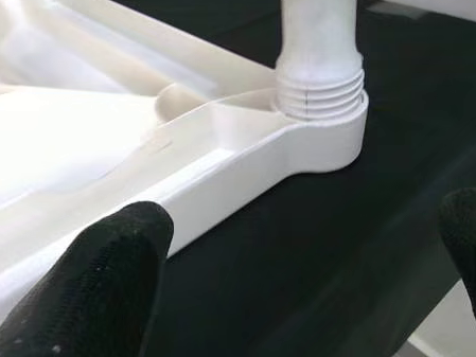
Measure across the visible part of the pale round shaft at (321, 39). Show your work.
Physical size ~ 3.6 cm
Opposite edges: (283, 41), (355, 38)
Apparent size = sqrt((355 - 283)**2 + (41 - 38)**2) = 72 px
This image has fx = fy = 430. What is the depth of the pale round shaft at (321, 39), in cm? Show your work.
Depth = focal length * physical size / apparent size = 430 * 3.6 / 72 = 21.5 cm
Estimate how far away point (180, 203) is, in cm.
19.3
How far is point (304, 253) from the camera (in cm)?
20.6
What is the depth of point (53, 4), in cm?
44.4
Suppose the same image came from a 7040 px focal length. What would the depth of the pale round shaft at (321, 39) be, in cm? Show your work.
Depth = focal length * physical size / apparent size = 7040 * 3.6 / 72 = 352.0 cm
